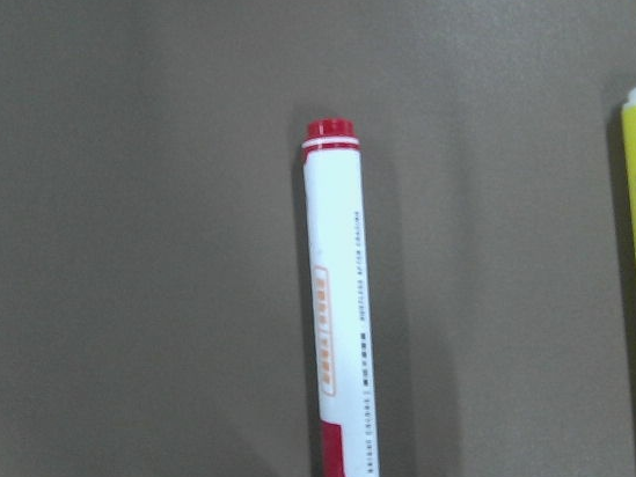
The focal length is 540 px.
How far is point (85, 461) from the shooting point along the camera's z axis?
15.8cm

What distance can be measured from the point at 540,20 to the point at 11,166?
16.3cm

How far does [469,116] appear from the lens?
15.9 centimetres

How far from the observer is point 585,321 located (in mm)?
158

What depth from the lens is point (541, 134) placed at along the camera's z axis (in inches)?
6.26

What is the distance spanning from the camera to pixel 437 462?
157mm

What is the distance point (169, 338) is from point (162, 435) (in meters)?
0.029

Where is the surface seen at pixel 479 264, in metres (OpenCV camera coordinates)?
(0.048, 0.008, 0.158)

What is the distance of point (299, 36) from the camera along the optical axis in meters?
0.160

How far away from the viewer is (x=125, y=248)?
0.523 feet

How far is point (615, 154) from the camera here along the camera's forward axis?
0.520 ft

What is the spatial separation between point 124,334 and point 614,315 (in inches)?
5.70

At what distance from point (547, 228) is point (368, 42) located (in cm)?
7.7

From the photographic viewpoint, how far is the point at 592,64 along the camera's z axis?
0.159 metres

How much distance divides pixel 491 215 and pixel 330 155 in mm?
52

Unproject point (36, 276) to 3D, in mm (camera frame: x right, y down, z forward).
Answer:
(-83, 11, 160)

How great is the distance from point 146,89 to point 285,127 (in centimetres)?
4.3

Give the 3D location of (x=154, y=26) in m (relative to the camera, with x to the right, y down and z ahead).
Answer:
(-0.048, -0.063, 0.161)
